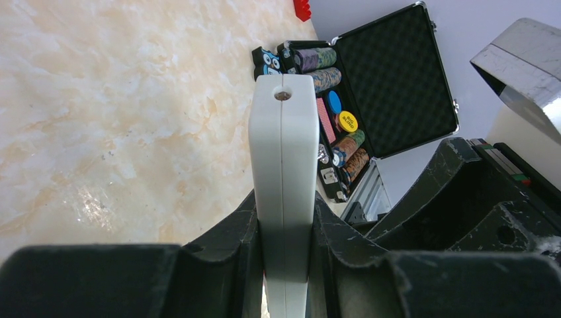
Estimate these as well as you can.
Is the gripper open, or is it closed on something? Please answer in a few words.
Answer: Closed on a white object
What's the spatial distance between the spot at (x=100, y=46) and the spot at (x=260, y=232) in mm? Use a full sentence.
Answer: The spot at (x=100, y=46) and the spot at (x=260, y=232) sit about 255 millimeters from each other.
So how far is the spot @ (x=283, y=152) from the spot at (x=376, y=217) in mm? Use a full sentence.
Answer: From the spot @ (x=283, y=152) to the spot at (x=376, y=217) it is 683 millimeters.
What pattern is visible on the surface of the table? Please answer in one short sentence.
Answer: The table has a cream and pale tan marbled pattern.
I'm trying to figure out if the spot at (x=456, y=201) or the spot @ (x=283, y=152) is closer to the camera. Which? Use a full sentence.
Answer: Looking at the spot at (x=456, y=201) and the spot @ (x=283, y=152), what sits nearer the lens is the spot @ (x=283, y=152).
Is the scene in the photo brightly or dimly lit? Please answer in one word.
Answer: Brightly
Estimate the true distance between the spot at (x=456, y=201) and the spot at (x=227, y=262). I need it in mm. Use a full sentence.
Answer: The estimated distance from the spot at (x=227, y=262) to the spot at (x=456, y=201) is 146 millimeters.
